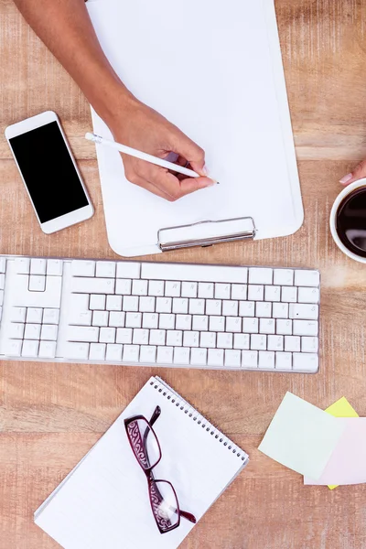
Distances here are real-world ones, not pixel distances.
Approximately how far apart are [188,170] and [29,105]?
0.29 metres

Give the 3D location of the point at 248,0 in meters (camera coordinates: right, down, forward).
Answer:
(0.10, -0.43, 0.84)

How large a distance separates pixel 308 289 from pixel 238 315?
0.37ft

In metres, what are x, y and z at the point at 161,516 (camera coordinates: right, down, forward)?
(-0.03, 0.37, 0.82)

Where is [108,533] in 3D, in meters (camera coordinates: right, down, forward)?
(-0.11, 0.40, 0.82)

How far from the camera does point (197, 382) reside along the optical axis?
2.80ft

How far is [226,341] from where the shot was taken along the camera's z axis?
819mm

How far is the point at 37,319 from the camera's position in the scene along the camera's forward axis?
819mm

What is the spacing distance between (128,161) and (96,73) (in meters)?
0.14

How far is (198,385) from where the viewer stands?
0.85 metres

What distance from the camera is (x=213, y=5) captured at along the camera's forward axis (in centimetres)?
84

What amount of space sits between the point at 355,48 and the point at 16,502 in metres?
0.89

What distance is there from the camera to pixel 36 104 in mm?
859

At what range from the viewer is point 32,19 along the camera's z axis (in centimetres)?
82

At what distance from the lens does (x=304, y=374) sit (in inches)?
33.3

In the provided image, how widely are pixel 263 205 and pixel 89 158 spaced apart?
0.94ft

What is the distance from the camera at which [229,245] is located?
86cm

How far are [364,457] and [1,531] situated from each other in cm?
58
